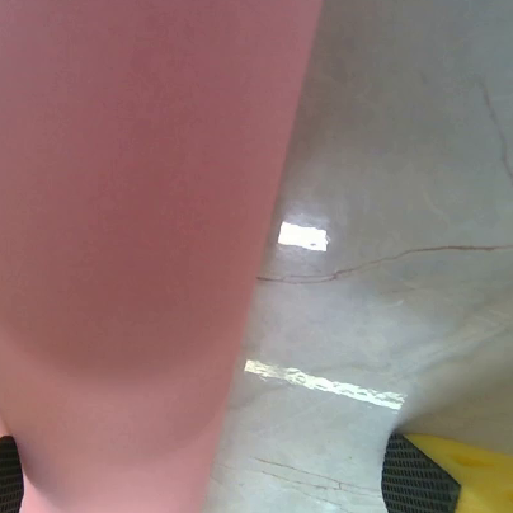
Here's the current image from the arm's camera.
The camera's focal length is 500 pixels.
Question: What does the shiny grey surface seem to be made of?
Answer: It seems to be made of polished stone or marble-look tile.

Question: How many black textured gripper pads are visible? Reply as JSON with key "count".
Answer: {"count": 2}

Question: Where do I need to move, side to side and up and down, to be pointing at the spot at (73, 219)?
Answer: 21 mm to the left; 45 mm up

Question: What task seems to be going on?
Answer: The gripper seems to be reaching for or handling a large pink object.

